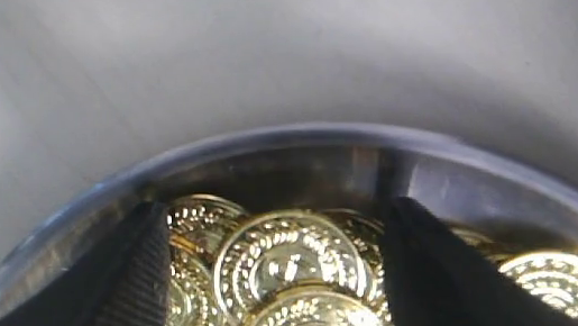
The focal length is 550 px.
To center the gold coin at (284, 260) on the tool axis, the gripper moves 0.1 cm to the right and 0.4 cm down.
